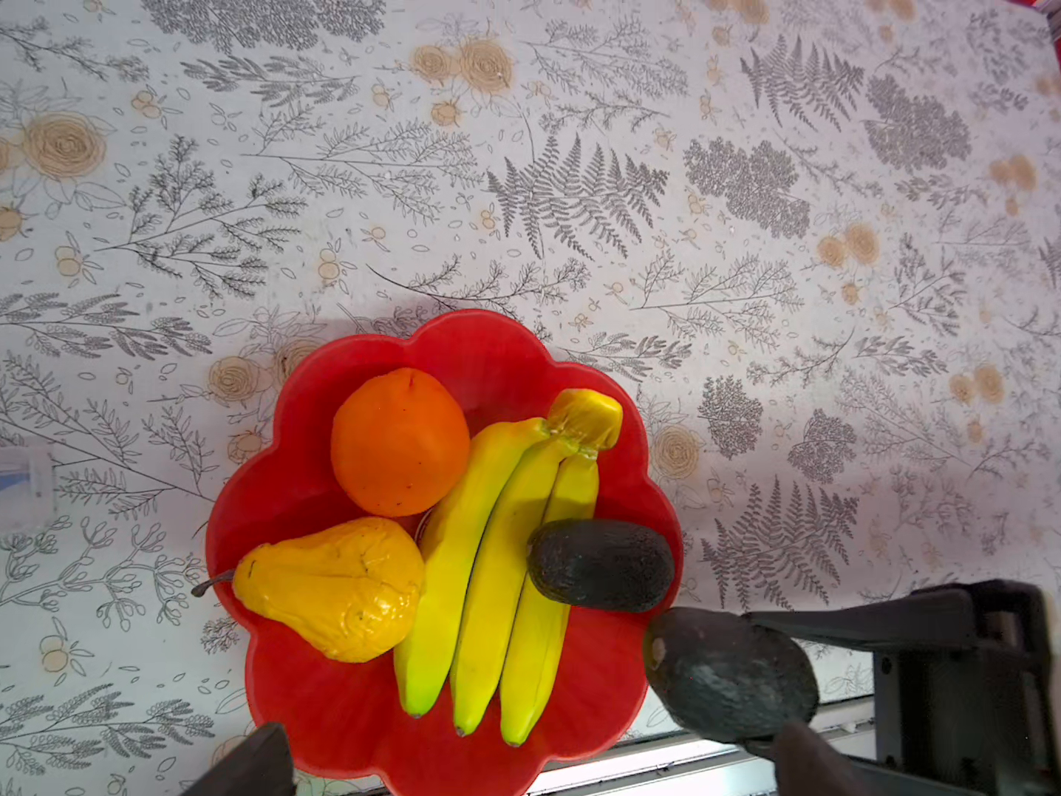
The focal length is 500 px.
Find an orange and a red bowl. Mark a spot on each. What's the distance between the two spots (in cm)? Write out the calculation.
Orange: pixel (400, 441), depth ~ 25.2 cm
Red bowl: pixel (315, 700), depth ~ 24.1 cm
Difference across the image ~ 12.3 cm
Depth difference = 25.2 - 24.1 = 1.1 cm
Straight-line distance = sqrt(difference across the image**2 + depth difference**2) = sqrt(12.3**2 + 1.1**2) = 12.3 cm
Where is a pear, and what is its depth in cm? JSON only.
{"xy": [340, 589], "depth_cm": 23.3}
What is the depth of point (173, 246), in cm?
29.8
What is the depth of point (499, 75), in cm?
37.8
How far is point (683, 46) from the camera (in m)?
0.434
